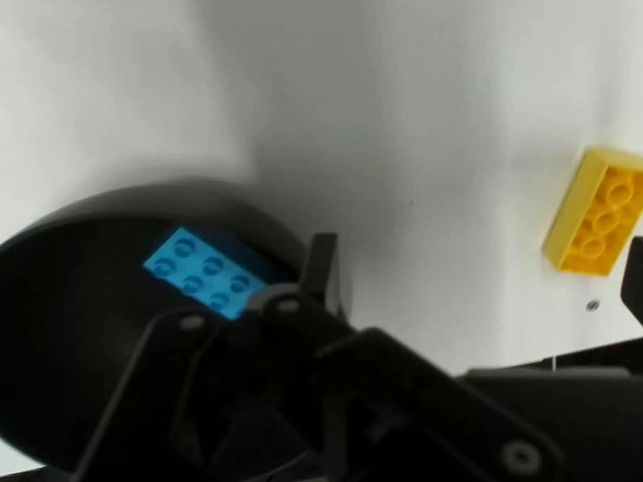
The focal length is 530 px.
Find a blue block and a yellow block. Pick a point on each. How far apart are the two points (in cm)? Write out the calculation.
Blue block: pixel (187, 263), depth ≈ 25.8 cm
Yellow block: pixel (616, 177), depth ≈ 26.4 cm
Difference in the image plane ≈ 21.6 cm
Depth difference = 26.4 - 25.8 = 0.6 cm
Total distance = sqrt(difference in the image plane^2 + depth difference^2) = sqrt(21.6^2 + 0.6^2) = 21.6 cm
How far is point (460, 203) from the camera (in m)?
0.280
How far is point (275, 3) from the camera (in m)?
0.218
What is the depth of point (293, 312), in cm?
11.1
